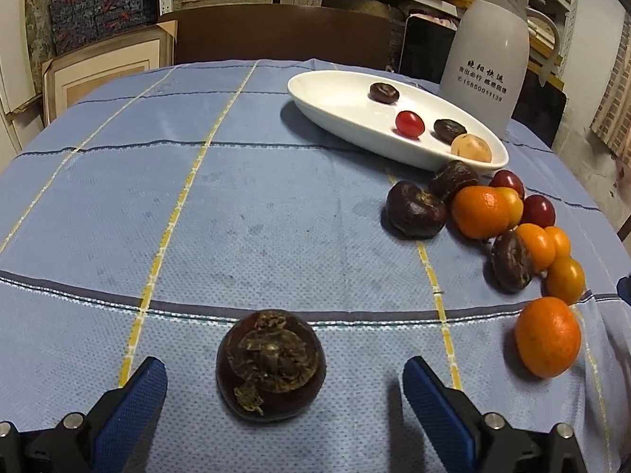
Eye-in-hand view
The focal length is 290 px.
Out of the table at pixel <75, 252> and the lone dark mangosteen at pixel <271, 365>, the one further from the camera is the table.
